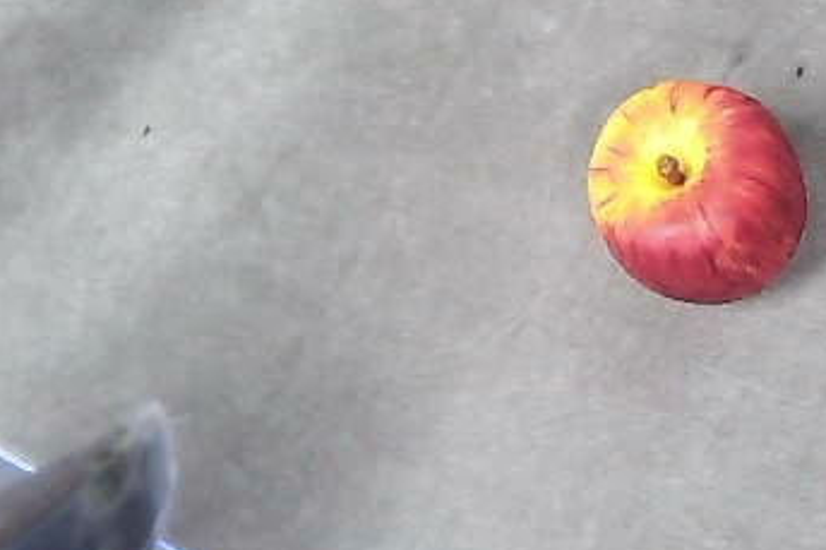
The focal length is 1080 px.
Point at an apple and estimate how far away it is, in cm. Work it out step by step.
Location: (699, 198)
Edge pixels: (697, 82), (697, 301)
Apparent size = 301 - 82 = 219 px
Real size ≈ 7.0 cm
Depth = focal length * real size / apparent size = 1080 * 7.0 / 219 = 34.5 cm
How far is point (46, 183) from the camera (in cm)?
51.7
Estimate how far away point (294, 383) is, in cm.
42.7
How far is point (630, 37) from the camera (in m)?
0.441
